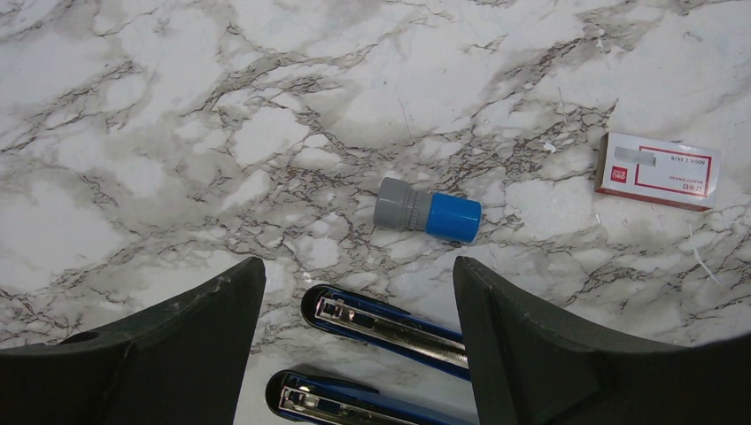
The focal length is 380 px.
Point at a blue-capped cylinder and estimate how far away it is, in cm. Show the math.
Position in the image: (445, 214)
Opposite edges: (376, 200), (479, 220)
Apparent size = sqrt((479 - 376)^2 + (220 - 200)^2) = 105 px
Actual size: about 6.4 cm
Distance = focal length * actual size / apparent size = 380 * 6.4 / 105 = 23.2 cm
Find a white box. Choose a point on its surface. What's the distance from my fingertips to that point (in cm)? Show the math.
Where the fingertips would meet: at (360, 265), depth: about 14.9 cm
White box: at (655, 172), depth: about 24.3 cm
Forward = object depth - fingertip depth = 24.3 - 14.9 = 9.4 cm
Right of the fingertips: about 18.5 cm
Down from the fingertips: about -4.8 cm
Straight-line distance = sqrt(forward^2 + right^2 + down^2) = sqrt(9.4^2 + 18.5^2 + (-4.8)^2) = 21.3 cm
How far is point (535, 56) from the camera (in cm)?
27.4
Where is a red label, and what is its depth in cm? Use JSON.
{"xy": [619, 173], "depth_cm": 24.5}
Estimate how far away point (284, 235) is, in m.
0.270
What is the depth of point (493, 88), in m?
0.273
